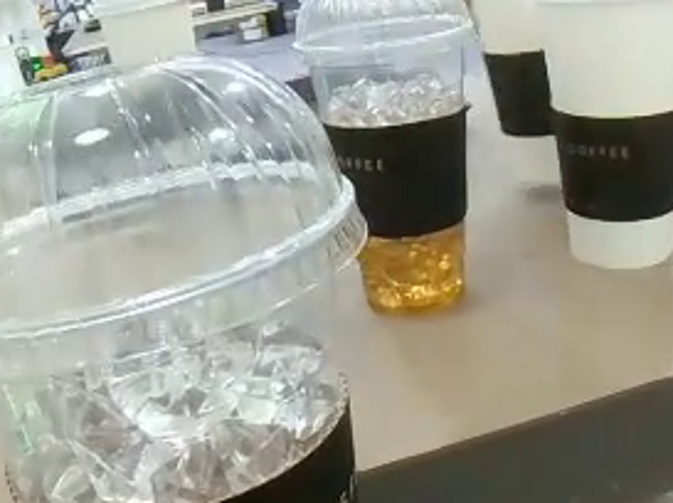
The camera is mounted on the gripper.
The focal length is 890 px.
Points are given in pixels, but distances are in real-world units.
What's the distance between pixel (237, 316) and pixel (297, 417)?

1.1 inches.

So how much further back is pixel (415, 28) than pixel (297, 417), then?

10.0 inches.

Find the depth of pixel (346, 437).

6.8 inches.

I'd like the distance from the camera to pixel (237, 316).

5.5 inches.

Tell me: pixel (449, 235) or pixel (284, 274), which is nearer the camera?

Pixel (284, 274).

